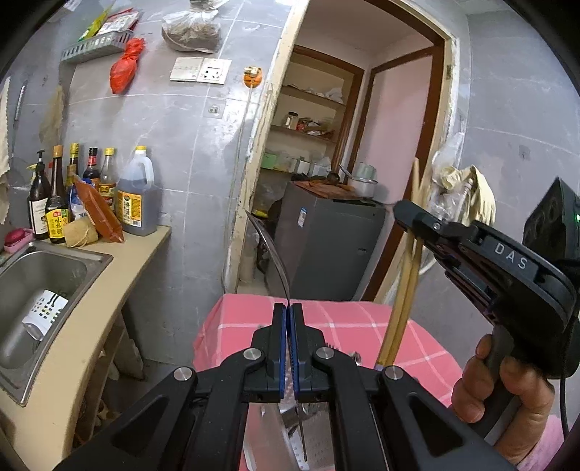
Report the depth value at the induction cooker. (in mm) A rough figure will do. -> Induction cooker not visible
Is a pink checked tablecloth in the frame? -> Yes
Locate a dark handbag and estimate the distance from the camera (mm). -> Not in this picture
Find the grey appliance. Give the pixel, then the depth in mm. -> <326, 246>, 1223 mm
